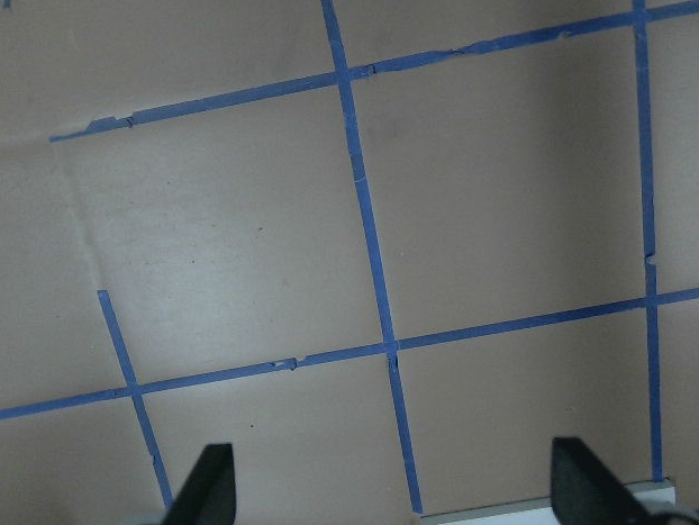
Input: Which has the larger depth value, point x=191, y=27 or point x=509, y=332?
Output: point x=509, y=332
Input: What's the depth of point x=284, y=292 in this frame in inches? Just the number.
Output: 18.5
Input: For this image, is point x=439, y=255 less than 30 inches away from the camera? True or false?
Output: True.
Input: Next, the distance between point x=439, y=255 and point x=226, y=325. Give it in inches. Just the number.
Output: 8.0
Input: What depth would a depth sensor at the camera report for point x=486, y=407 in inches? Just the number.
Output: 19.6
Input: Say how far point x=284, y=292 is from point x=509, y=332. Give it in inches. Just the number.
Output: 8.2
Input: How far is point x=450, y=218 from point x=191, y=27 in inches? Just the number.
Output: 10.3
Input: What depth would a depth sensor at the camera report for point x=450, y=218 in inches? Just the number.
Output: 17.8
